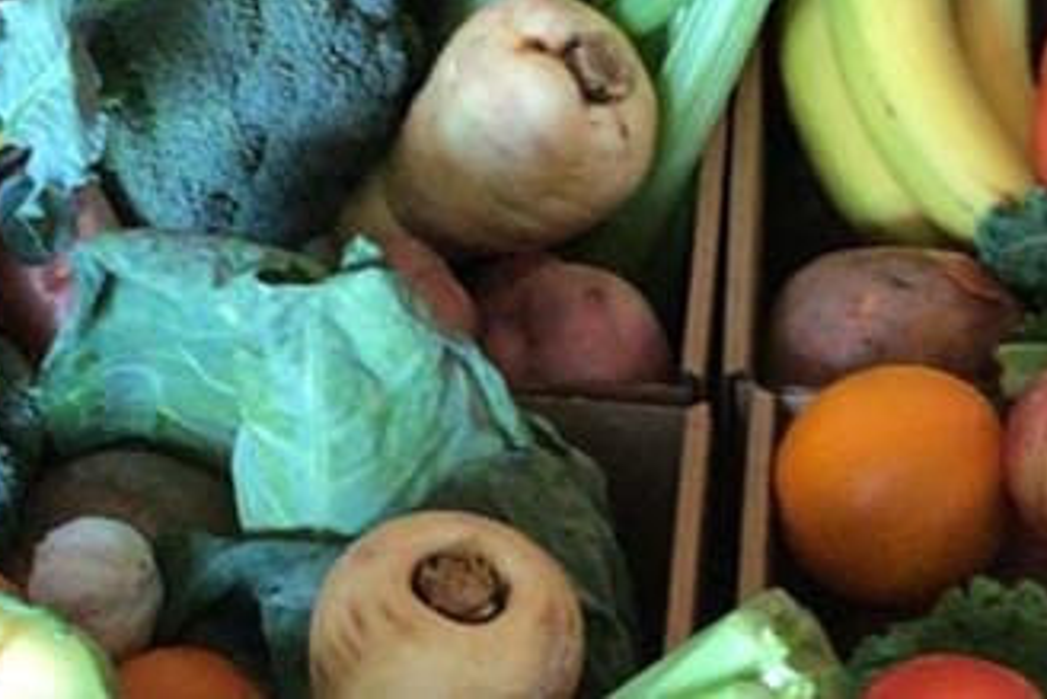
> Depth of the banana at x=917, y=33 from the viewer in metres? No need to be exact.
1.6
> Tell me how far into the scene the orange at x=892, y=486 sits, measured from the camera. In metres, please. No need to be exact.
1.4
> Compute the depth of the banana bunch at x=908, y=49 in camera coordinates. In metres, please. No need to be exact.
1.6
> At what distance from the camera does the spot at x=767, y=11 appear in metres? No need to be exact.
1.6
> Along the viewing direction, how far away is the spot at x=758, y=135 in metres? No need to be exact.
1.6
